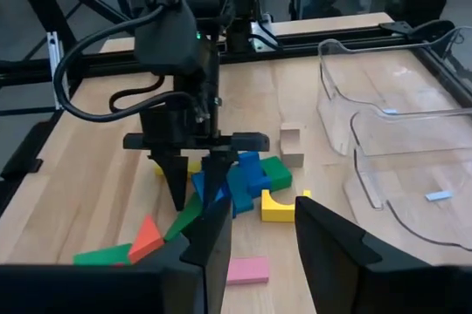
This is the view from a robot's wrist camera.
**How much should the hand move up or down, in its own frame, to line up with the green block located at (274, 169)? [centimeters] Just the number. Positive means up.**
-9.6

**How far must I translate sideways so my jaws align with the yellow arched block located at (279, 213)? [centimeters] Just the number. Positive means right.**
3.9

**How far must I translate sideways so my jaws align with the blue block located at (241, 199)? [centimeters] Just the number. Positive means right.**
-0.7

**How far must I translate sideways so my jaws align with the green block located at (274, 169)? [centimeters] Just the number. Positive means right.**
3.9

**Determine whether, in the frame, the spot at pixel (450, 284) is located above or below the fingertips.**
below

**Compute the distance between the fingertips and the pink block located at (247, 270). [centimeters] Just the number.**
22.7

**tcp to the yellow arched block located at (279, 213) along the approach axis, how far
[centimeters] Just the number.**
20.2

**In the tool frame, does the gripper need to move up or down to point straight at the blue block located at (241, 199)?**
down

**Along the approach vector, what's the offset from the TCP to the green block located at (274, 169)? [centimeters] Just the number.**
26.4

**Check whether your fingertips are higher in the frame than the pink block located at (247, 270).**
yes

